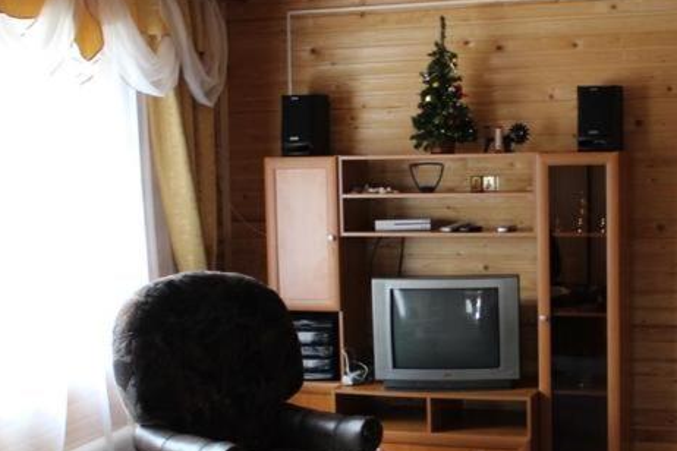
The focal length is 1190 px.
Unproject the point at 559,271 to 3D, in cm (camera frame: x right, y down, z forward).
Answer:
(106, 22, 567)

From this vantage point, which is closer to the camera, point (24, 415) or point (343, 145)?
point (24, 415)

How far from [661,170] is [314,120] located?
1.78m

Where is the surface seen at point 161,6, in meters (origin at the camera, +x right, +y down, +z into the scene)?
(-0.83, -1.04, 5.89)

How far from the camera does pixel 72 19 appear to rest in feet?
17.2

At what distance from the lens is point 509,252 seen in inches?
241

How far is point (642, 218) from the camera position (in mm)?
5801

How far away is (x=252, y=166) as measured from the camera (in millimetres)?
6613

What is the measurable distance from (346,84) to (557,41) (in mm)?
1159

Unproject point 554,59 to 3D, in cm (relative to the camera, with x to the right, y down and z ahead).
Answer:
(108, -83, 592)

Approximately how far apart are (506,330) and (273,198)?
4.54 feet

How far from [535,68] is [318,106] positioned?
1.13 m

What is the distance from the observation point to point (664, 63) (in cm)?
570

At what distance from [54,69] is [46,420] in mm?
1459

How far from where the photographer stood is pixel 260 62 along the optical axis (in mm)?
6574

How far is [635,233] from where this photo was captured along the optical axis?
5.83 m

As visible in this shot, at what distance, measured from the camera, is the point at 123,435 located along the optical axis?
5.61 meters

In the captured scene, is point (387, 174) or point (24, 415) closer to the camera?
point (24, 415)

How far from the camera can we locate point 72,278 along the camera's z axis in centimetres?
538

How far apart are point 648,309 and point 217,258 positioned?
2.29 m
